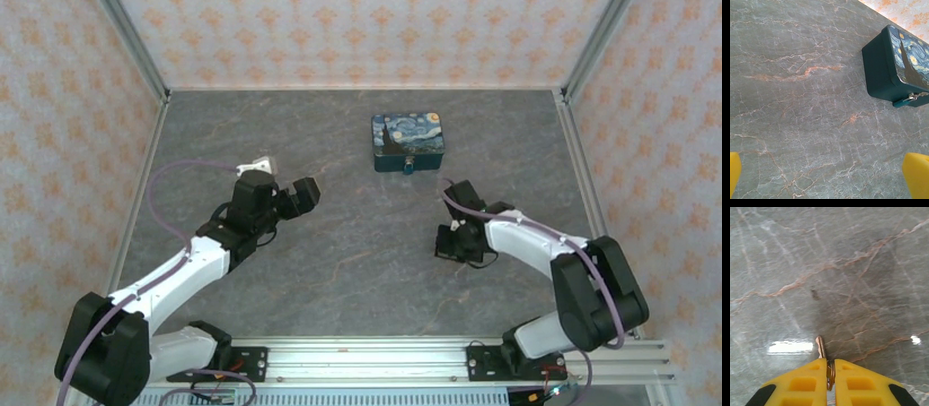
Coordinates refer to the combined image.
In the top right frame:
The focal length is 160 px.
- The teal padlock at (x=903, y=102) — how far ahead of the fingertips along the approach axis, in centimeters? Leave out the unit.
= 23.8
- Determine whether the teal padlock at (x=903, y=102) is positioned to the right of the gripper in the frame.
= yep
